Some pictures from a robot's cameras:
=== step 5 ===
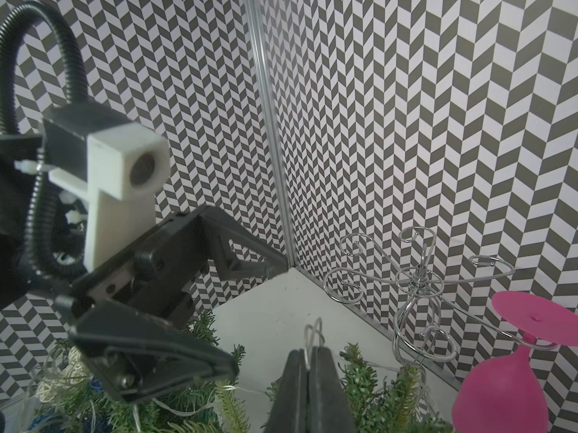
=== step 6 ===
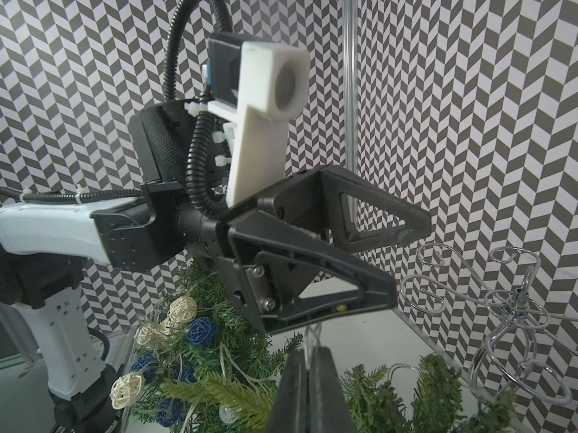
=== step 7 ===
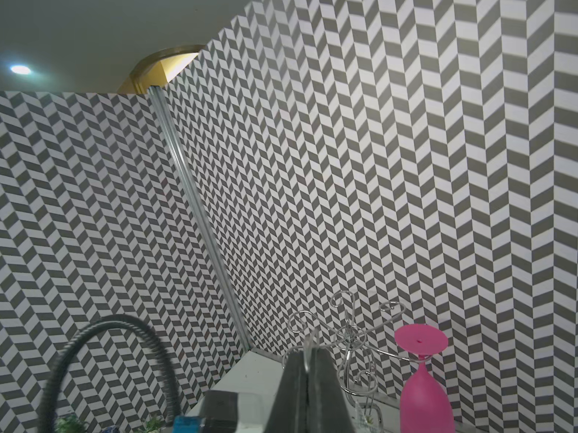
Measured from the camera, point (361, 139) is 45.9 centimeters away.
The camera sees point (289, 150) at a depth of 55.8 centimeters.
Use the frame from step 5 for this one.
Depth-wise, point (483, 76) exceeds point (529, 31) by 4.4 centimeters.
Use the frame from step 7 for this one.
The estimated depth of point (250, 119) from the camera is 59.5 centimeters.
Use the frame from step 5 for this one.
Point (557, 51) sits 27.5 centimeters from the camera.
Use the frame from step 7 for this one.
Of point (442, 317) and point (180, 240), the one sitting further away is point (180, 240).
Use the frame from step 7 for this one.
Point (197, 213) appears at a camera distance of 84.1 centimeters.
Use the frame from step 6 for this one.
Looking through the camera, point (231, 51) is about 12.3 centimeters away.
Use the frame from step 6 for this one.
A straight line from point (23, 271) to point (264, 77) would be 42.7 centimeters long.
